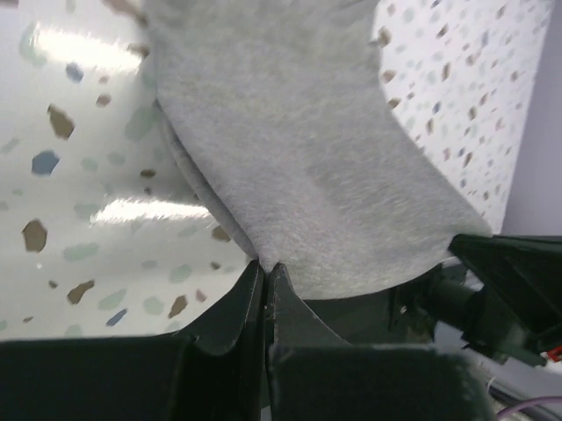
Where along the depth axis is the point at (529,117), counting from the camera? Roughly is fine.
Approx. 64 cm.
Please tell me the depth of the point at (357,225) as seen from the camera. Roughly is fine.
Approx. 23 cm.
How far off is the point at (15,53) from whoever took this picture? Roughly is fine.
Approx. 18 cm.
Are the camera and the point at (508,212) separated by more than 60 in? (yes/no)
No.
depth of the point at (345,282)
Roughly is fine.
Approx. 20 cm.
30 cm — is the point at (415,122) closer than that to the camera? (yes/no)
No.
